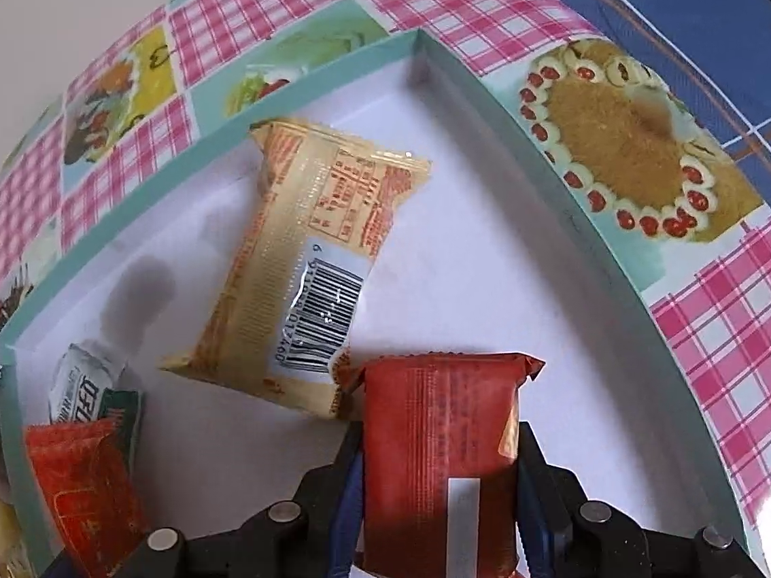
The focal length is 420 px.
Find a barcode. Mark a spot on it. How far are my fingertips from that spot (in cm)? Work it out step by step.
Where the fingertips would meet: at (437, 438), depth ≈ 12.9 cm
Barcode: at (319, 321), depth ≈ 11.4 cm
Ahead = object depth - fingertip depth = 11.4 - 12.9 = -1.5 cm
Right of the fingertips ≈ -3.3 cm
Down from the fingertips ≈ -3.7 cm
Straight-line distance = √(ahead² + right² + down²) = √((-1.5)² + (-3.3)² + (-3.7)²) = 5.2 cm
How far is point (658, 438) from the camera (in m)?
0.118
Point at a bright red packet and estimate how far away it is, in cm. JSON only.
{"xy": [440, 416], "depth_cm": 10.2}
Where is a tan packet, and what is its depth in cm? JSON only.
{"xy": [274, 339], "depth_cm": 11.0}
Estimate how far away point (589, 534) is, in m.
0.070
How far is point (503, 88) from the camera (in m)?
0.162
